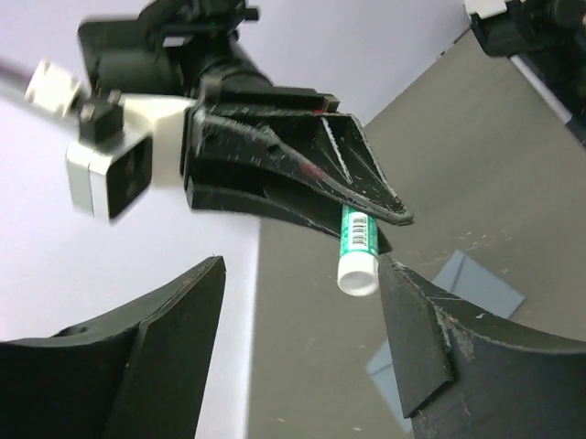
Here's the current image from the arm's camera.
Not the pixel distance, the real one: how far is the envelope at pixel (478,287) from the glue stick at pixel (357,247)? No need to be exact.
Looks like 13 inches.
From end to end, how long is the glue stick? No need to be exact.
That's around 2 inches.
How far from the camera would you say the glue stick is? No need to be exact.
I'd estimate 7 inches.
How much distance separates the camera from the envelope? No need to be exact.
That's 17 inches.
